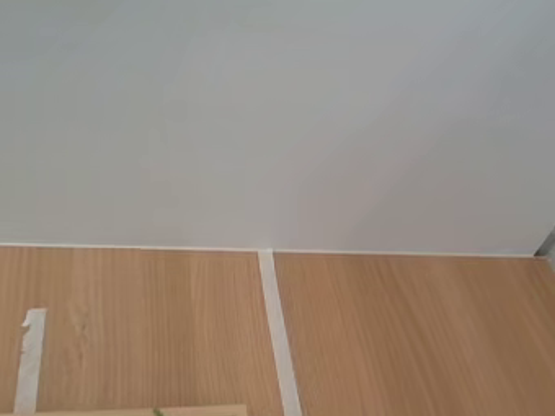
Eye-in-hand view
In camera coordinates, the spot at pixel 454,126 has a depth of 45 cm.
The camera is separated from the spot at pixel 536,402 by 45 cm.
From the lens, the spot at pixel 64,183 is about 44 cm away.
The distance between the lens and the spot at pixel 245,341 is 45 cm.
In this image, the depth of the spot at pixel 92,266 is roughly 48 cm.
The depth of the spot at pixel 369,410 is 42 cm.
The spot at pixel 449,400 sits 44 cm from the camera.
